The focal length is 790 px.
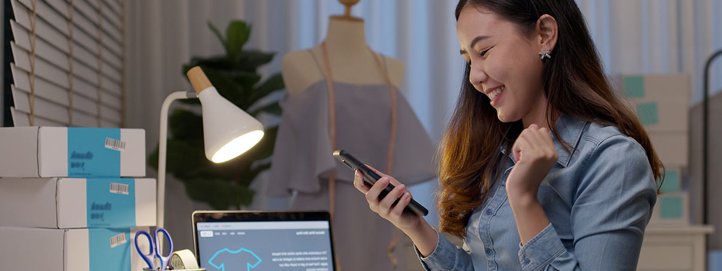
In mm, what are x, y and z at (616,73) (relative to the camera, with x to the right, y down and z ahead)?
(1181, -287, 3573)

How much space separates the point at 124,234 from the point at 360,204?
3.88 ft

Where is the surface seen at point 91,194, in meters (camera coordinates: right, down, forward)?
(-0.48, 0.11, 1.43)

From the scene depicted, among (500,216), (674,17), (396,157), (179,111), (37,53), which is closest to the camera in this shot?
(500,216)

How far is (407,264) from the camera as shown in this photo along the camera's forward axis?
3.20 metres

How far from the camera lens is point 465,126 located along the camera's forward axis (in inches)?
53.2

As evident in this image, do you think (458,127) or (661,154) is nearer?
(458,127)

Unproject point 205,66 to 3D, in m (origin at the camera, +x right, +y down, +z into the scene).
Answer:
(-0.63, -0.28, 3.24)

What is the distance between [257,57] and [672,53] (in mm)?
2004

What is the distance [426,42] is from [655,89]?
1079mm

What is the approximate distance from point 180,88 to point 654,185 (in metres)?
2.89

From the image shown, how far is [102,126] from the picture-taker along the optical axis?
120 inches

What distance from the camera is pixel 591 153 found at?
1.05 meters

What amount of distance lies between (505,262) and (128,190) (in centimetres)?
74

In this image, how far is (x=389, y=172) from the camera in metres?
2.59

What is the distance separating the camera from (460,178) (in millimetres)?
1288

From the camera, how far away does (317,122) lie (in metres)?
2.59

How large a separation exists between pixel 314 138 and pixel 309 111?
0.10 m

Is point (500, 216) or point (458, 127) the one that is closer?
point (500, 216)

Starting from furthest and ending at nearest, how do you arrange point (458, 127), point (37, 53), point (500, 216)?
point (37, 53)
point (458, 127)
point (500, 216)

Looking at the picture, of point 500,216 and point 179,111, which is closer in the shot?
point 500,216

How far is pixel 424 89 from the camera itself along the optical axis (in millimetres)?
3788

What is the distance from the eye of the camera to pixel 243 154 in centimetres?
324
